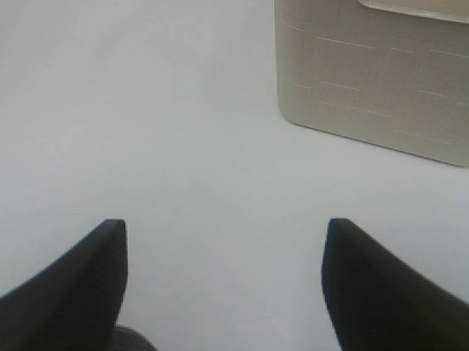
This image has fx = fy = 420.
Q: Work out how much the end effector should move sideways and vertically to point at the beige bin @ (384, 61). (Unit: millimeters) Return JSON. Count right and up as positive.
A: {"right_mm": 133, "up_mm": 9}
Q: What is the projected distance from the fingertips to the beige bin @ (384, 61) along the approach direction? (Unit: millimeters) Return JSON.
A: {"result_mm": 237}
